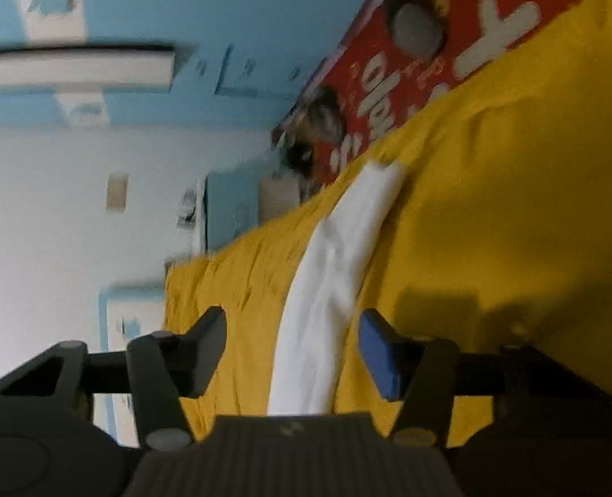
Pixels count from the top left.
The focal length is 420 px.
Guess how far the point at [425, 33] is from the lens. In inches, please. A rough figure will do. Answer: The point at [425, 33] is at a depth of 41 in.
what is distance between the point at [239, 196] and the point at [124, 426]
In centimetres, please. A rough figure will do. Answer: Straight-line distance, the point at [239, 196] to the point at [124, 426]: 114 cm.
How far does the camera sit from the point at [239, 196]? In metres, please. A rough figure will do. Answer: The point at [239, 196] is at a depth of 1.72 m.
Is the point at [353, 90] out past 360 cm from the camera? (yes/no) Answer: No
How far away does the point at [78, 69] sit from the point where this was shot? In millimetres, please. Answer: The point at [78, 69] has a depth from the camera of 1280 mm.
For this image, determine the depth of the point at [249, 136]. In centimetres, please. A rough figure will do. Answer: The range from the camera to the point at [249, 136] is 192 cm.
